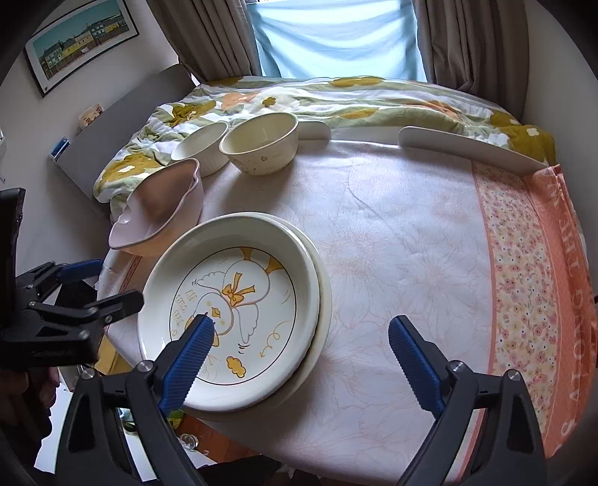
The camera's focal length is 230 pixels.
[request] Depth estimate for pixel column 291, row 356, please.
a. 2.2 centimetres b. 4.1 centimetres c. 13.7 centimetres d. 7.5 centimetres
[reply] c. 13.7 centimetres
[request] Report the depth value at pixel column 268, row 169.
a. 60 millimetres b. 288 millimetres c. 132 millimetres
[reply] b. 288 millimetres
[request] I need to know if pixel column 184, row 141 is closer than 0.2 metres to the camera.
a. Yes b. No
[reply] b. No
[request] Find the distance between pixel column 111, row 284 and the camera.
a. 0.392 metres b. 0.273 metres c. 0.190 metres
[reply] b. 0.273 metres
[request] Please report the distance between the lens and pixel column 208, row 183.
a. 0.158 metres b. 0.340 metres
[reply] b. 0.340 metres
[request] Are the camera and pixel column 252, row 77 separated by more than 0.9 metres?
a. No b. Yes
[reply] b. Yes
